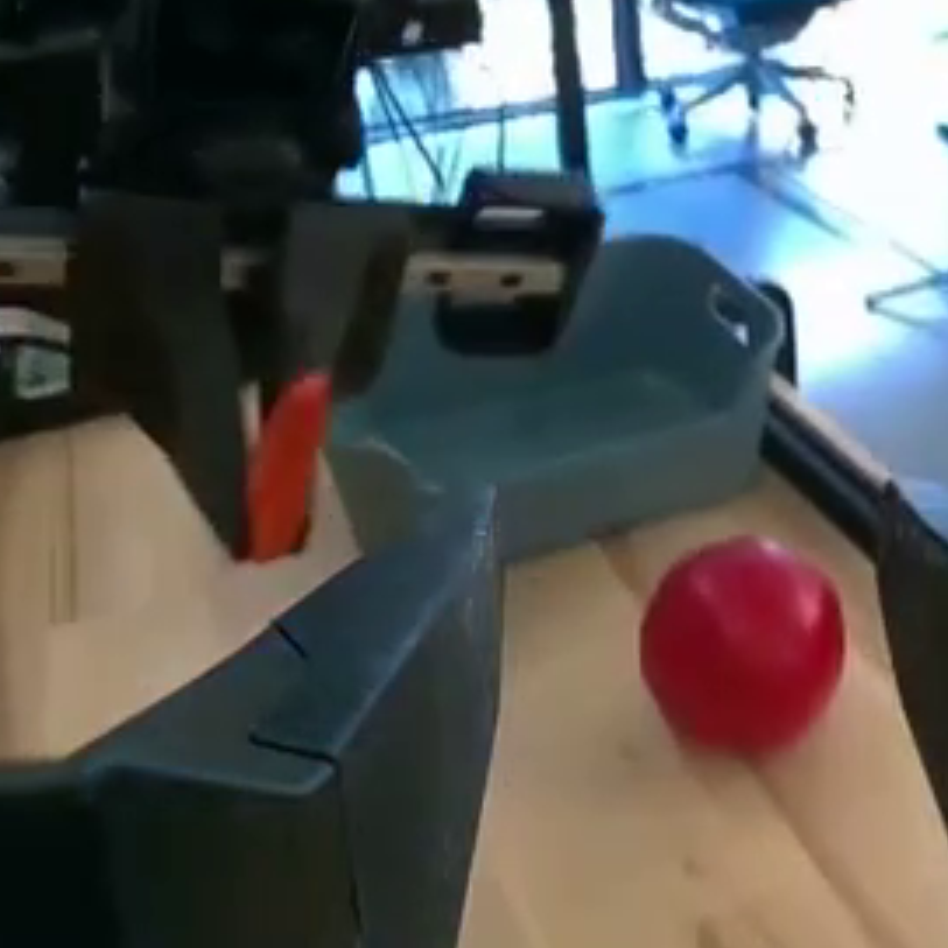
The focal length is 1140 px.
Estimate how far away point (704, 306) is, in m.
0.561
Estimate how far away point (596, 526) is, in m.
0.485
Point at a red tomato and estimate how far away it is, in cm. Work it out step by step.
Pixel: (743, 645)
Edges: (693, 741), (787, 553)
Size in the image = √((787 − 693)² + (741 − 553)²) = 210 px
Actual size ≈ 6.9 cm
Distance from the camera = focal length × actual size ÷ size in the image = 1140 × 6.9 ÷ 210 = 37.5 cm
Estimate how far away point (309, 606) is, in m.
0.078
